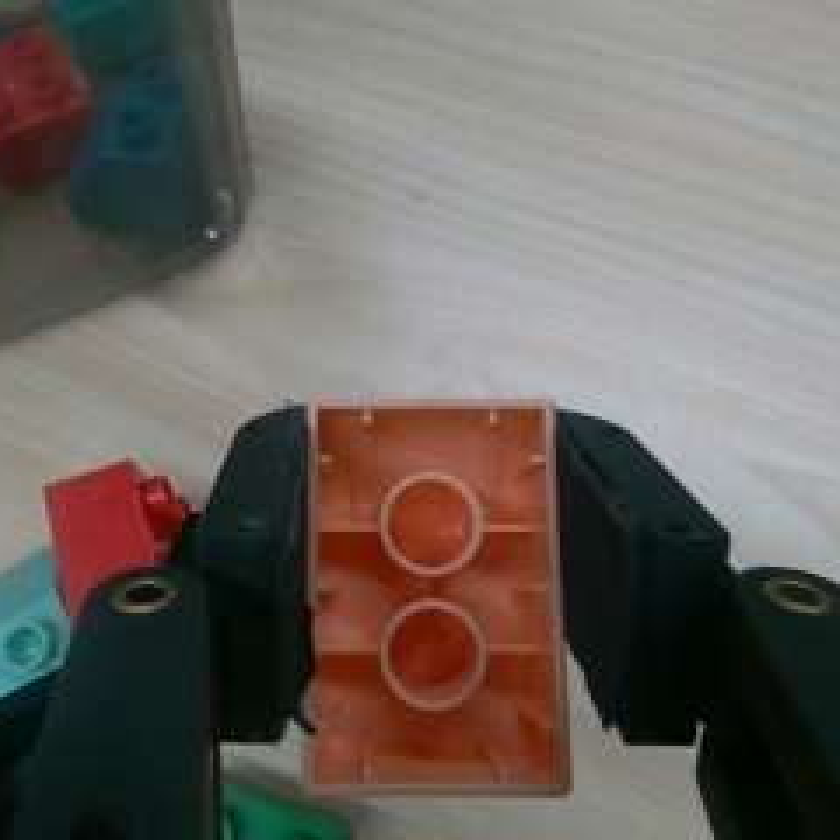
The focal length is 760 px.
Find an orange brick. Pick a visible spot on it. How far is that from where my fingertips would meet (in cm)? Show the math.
Where the fingertips would meet: at (422, 463), depth: about 11.2 cm
Orange brick: at (435, 593), depth: about 9.1 cm
Ahead = object depth - fingertip depth = 9.1 - 11.2 = -2.1 cm
Right of the fingertips: about 0.0 cm
Down from the fingertips: about 1.4 cm
Straight-line distance = sqrt(ahead^2 + right^2 + down^2) = sqrt((-2.1)^2 + 0.0^2 + 1.4^2) = 2.5 cm
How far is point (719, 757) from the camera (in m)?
0.070
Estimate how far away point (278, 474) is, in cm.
8.3
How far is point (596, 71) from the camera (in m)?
0.232
